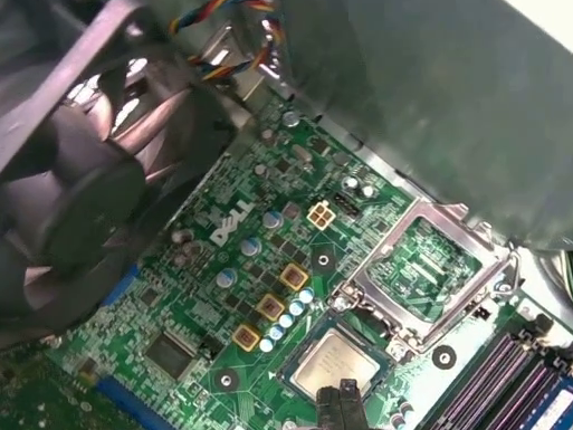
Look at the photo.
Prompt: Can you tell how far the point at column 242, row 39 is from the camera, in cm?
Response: About 18.7 cm.

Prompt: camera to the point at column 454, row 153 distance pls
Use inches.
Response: About 5.9 in.

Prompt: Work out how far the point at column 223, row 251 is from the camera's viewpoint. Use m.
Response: About 0.219 m.

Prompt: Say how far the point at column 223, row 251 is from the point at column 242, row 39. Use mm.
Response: About 97 mm.

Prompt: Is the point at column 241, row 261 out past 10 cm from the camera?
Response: Yes.

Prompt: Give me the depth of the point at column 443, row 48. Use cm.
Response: About 10.1 cm.

